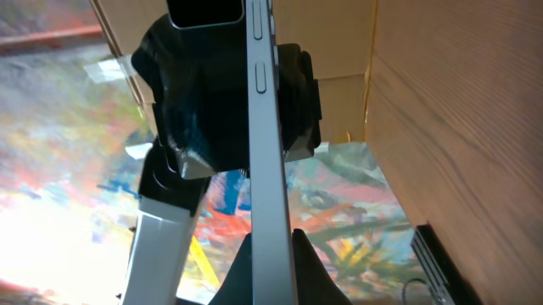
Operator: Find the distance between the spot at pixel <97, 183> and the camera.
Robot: approximately 906 mm
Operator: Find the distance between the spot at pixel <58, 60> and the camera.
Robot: approximately 661 mm
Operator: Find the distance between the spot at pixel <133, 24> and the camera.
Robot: approximately 605 mm
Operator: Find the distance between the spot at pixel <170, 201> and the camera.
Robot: approximately 250 mm
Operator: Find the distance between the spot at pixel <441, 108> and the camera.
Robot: approximately 401 mm
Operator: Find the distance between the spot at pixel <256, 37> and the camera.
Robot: approximately 95 mm
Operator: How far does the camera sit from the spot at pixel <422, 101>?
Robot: approximately 451 mm
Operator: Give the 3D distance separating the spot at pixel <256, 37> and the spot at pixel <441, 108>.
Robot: approximately 402 mm
